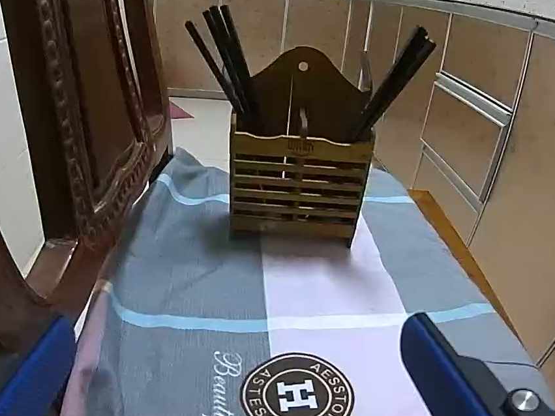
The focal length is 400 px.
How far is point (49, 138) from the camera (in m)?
0.244
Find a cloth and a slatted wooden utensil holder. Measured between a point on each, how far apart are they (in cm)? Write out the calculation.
Cloth: pixel (241, 395), depth ≈ 27.0 cm
Slatted wooden utensil holder: pixel (295, 180), depth ≈ 40.1 cm
Offset across the image ≈ 17.3 cm
Depth offset = 40.1 - 27.0 = 13.1 cm
Straight-line distance = √(offset across the image² + depth offset²) = √(17.3² + 13.1²) = 21.7 cm
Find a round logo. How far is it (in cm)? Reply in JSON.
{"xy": [295, 398], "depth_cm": 26.6}
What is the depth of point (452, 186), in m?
1.017
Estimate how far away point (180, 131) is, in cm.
188.1
